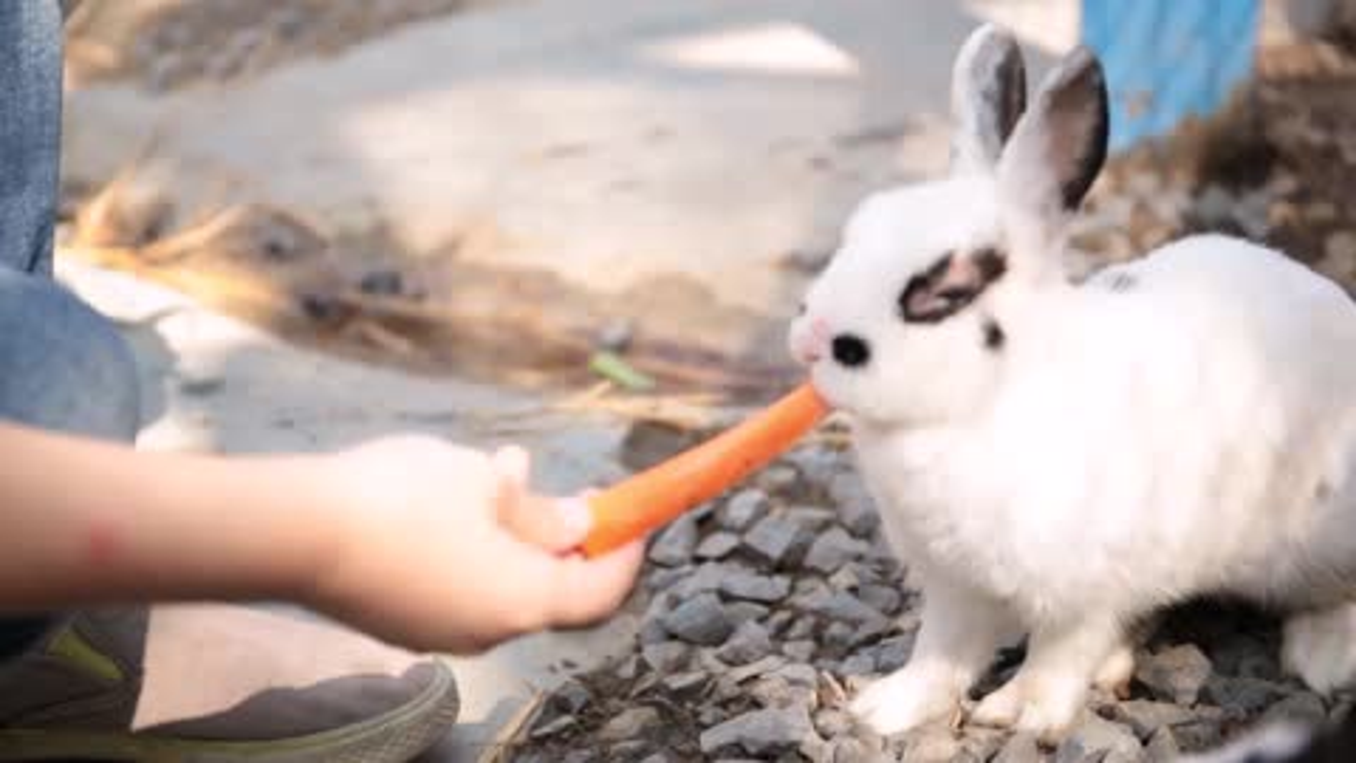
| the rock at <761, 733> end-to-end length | 4.3 cm |
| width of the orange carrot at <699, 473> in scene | 1.8 cm |
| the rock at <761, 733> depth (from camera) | 116.3 cm |
